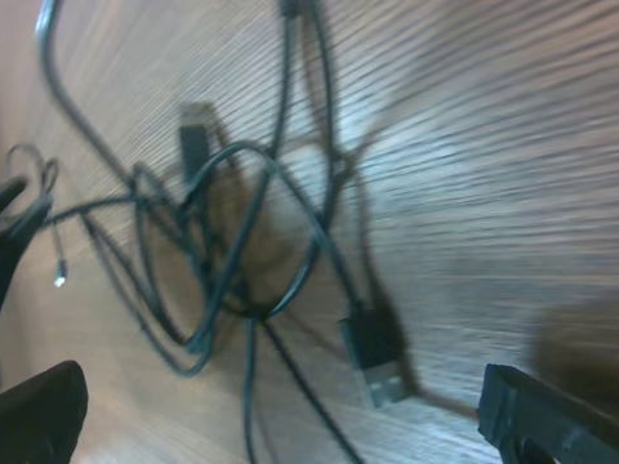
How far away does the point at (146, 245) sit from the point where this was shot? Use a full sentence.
The depth of the point at (146, 245) is 26.2 cm.
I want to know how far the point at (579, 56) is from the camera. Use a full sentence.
The depth of the point at (579, 56) is 8.5 cm.
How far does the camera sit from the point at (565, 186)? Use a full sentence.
Looking through the camera, the point at (565, 186) is about 9.0 cm away.
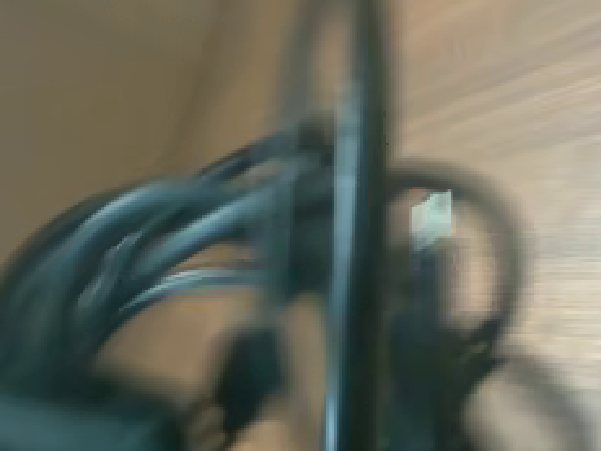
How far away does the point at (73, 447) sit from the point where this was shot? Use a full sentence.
The depth of the point at (73, 447) is 13.8 cm.
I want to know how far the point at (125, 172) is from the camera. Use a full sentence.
The depth of the point at (125, 172) is 88.9 cm.
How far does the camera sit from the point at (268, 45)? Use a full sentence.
Looking through the camera, the point at (268, 45) is about 74.9 cm away.
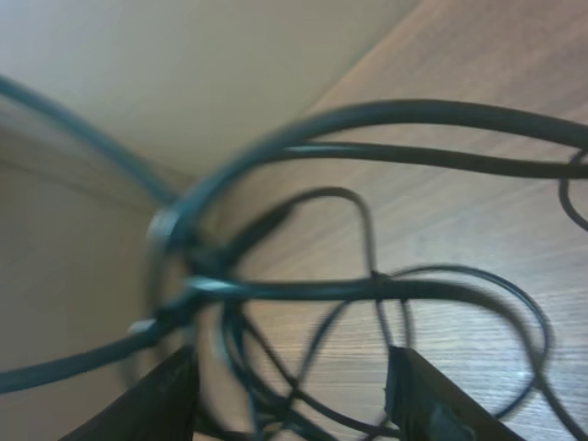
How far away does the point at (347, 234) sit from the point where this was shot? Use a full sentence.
The depth of the point at (347, 234) is 42.4 cm.
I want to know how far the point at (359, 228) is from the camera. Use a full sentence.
The depth of the point at (359, 228) is 40.8 cm.
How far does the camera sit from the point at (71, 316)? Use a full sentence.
Looking through the camera, the point at (71, 316) is about 72.0 cm away.
